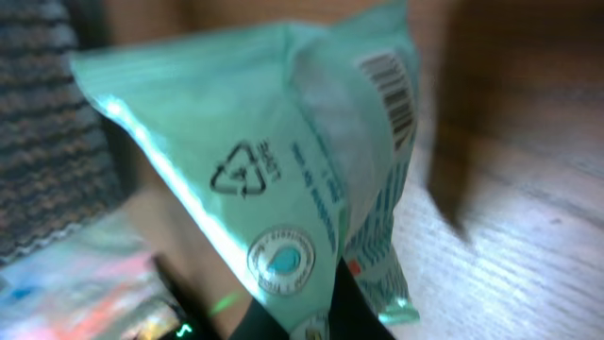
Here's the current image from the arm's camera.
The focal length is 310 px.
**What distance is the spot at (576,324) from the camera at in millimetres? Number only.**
114

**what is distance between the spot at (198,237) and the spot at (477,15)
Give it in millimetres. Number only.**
391

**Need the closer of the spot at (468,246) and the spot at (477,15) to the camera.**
spot at (477,15)

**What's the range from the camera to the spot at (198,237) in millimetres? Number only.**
410

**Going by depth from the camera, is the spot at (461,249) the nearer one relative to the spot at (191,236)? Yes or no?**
Yes.

